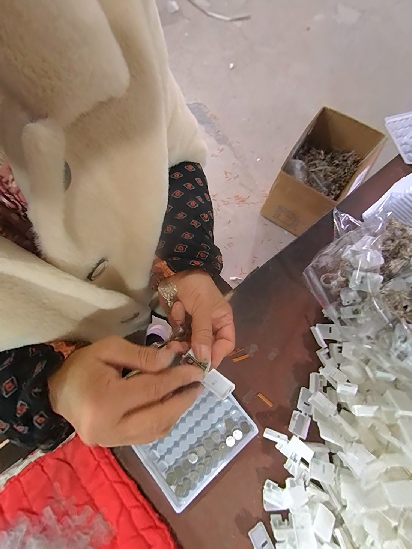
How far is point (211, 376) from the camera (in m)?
0.211
